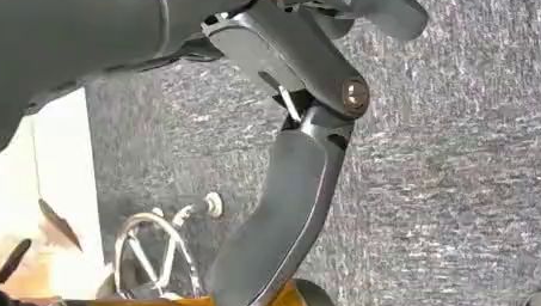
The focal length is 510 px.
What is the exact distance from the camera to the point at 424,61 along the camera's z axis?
61.8 cm

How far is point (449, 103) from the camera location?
0.60 metres

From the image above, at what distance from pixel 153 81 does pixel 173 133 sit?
112 mm

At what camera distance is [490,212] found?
1.865 ft

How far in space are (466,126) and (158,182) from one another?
0.65 meters

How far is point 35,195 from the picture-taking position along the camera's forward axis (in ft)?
4.00

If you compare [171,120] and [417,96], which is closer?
[417,96]

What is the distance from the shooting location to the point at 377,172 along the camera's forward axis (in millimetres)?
679

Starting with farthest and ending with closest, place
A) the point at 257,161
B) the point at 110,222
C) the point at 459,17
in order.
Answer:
1. the point at 110,222
2. the point at 257,161
3. the point at 459,17

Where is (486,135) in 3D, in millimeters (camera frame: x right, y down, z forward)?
(250, -20, 566)

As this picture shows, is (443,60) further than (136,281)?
No

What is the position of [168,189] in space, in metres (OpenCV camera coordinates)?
(-0.190, 0.071, 1.019)

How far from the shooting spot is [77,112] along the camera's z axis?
1.23m

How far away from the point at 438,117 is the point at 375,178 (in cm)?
12.4

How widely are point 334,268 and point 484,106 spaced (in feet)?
1.06

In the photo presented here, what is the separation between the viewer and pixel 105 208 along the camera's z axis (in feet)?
3.93

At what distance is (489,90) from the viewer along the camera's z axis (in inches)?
22.09

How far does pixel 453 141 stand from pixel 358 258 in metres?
0.22

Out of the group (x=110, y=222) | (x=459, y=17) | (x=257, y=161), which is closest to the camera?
(x=459, y=17)

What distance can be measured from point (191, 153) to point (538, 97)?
2.024 feet

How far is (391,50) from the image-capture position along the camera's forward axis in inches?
25.64

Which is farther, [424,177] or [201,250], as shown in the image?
[201,250]

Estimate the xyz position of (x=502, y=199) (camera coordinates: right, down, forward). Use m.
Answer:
(0.267, 0.053, 0.558)
